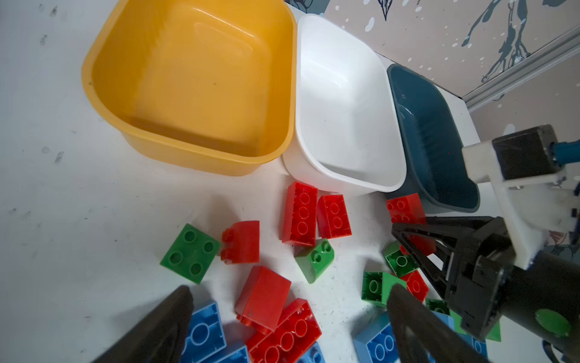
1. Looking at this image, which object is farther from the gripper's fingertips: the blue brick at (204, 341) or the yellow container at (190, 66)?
the yellow container
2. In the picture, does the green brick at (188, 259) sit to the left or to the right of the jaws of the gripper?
left
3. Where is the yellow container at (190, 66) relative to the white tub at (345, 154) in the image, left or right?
left
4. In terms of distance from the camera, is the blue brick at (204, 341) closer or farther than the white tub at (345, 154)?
closer
